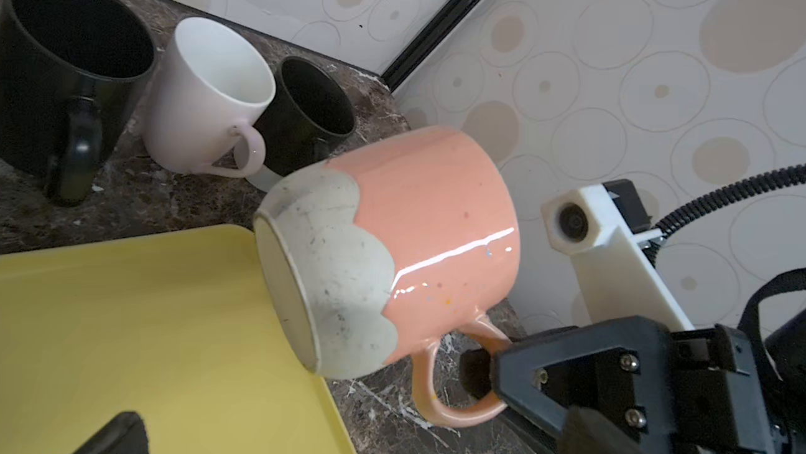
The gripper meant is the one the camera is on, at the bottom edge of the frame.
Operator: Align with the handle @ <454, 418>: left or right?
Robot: Right, that's it.
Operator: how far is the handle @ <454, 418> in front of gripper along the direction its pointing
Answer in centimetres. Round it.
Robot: 5 centimetres.
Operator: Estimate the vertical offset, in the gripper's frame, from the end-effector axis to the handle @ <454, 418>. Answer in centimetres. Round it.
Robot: It's 6 centimetres down.
